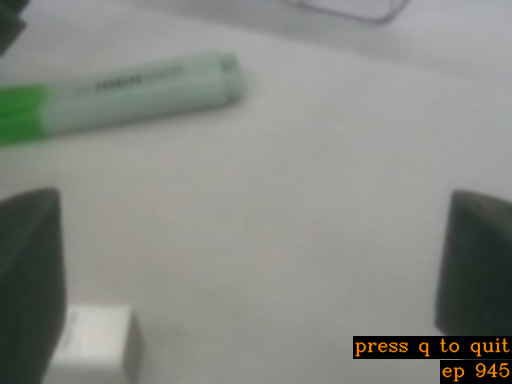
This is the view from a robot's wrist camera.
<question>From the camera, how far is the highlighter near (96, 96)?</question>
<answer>24.3 centimetres.</answer>
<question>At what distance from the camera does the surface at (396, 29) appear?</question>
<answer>27.5 centimetres.</answer>
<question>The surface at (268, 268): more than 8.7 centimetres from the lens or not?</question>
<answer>Yes.</answer>
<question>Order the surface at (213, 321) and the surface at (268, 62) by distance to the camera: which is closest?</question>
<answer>The surface at (213, 321).</answer>
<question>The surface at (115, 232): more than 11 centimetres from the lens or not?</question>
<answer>Yes.</answer>
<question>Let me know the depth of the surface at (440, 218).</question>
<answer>19.8 centimetres.</answer>
